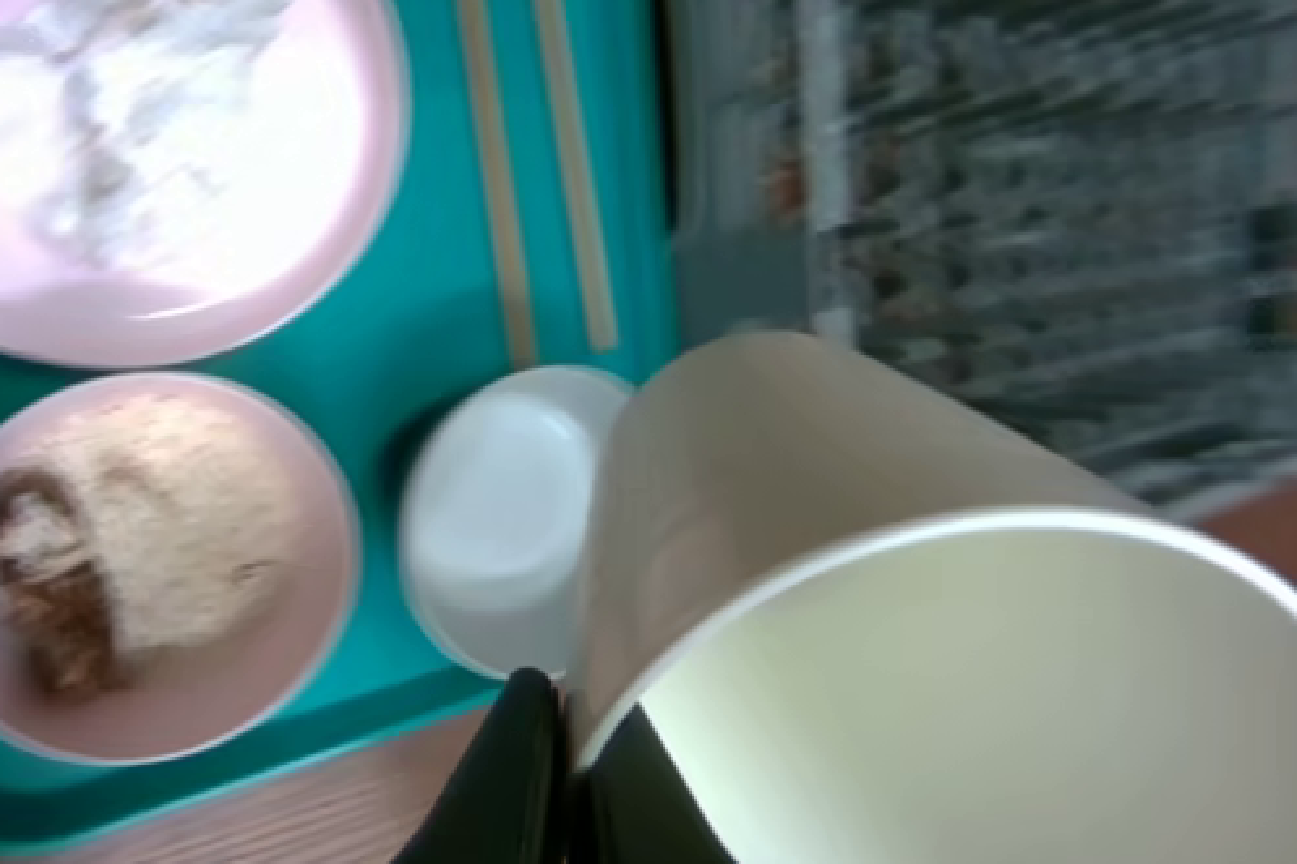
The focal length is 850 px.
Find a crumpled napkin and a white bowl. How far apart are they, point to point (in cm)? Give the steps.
Crumpled napkin: at (123, 69), depth ≈ 27.2 cm
White bowl: at (491, 512), depth ≈ 34.9 cm
Difference across the image ≈ 19.0 cm
Depth difference = 34.9 − 27.2 = 7.7 cm
Straight-line distance = √(difference across the image² + depth difference²) = √(19.0² + 7.7²) = 20.5 cm
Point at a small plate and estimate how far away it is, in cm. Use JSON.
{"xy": [137, 565], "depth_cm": 27.7}
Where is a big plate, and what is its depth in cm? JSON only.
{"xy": [277, 225], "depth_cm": 29.4}
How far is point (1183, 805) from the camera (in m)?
0.092
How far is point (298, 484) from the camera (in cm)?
28.9
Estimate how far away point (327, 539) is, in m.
0.288
